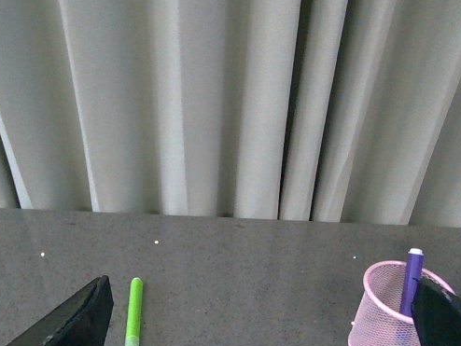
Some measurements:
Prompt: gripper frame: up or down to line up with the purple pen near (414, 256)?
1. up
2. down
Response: 2.

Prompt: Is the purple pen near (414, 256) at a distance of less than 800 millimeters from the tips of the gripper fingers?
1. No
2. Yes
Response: 2.

